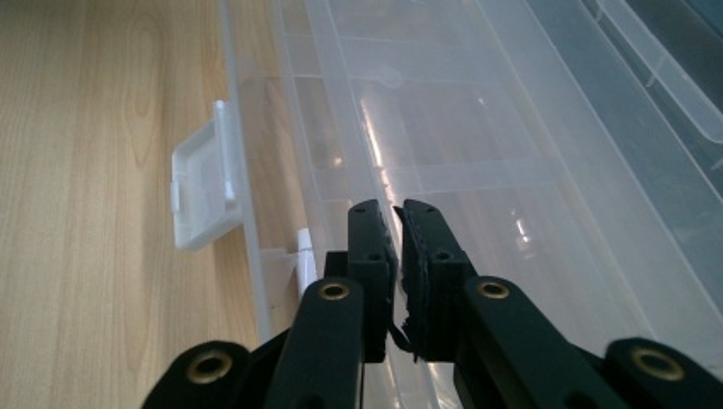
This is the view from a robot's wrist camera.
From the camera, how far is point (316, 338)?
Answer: 58 mm
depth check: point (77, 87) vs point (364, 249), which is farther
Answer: point (77, 87)
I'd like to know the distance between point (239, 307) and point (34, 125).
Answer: 200 mm
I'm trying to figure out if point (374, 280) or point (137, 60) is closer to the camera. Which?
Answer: point (374, 280)
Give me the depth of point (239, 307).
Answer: 245 mm
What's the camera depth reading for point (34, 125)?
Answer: 265 mm
